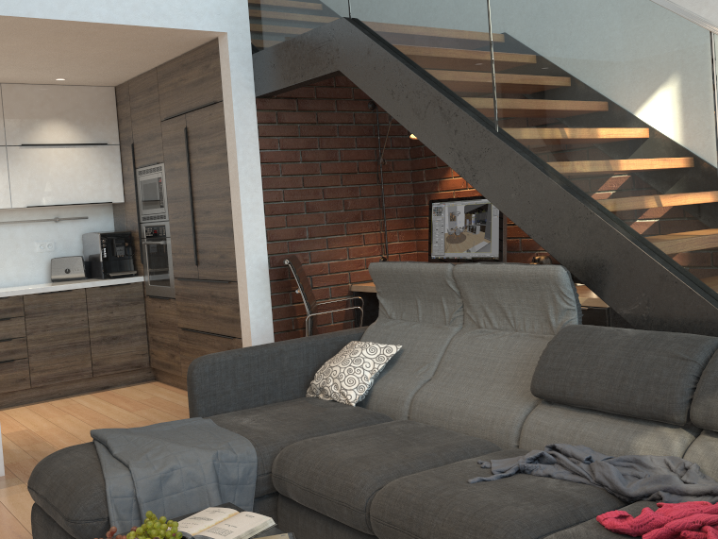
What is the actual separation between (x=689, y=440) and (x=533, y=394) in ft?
2.00

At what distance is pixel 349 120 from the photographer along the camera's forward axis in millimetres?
5675

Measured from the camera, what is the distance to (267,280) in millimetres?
5343

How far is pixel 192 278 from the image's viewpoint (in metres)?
6.01

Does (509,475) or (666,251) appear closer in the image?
(509,475)

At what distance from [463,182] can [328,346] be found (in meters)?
1.94

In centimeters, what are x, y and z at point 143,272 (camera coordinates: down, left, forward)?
(2, 170, 673)

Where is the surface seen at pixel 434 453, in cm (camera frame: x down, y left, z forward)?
(62, -26, 285)

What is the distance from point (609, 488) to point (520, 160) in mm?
1520

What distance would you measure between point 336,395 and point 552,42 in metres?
1.77

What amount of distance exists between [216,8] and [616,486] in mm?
3886

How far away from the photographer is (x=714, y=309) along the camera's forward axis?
277cm

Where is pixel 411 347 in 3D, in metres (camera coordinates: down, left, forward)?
(0.35, -0.24, 3.80)

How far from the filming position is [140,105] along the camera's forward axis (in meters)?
6.46

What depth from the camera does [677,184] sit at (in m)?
2.88

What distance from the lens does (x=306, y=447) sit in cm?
303

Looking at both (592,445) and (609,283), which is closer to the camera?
(592,445)

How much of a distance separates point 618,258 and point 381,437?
1100mm

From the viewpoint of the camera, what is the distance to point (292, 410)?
3.64 meters

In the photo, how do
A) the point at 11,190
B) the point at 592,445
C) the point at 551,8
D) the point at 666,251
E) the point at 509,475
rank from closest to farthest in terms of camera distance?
the point at 509,475 → the point at 592,445 → the point at 666,251 → the point at 551,8 → the point at 11,190

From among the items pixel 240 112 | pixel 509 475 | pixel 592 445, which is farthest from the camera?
pixel 240 112

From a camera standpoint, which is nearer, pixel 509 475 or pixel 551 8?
pixel 509 475

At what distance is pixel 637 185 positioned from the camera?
3.02m
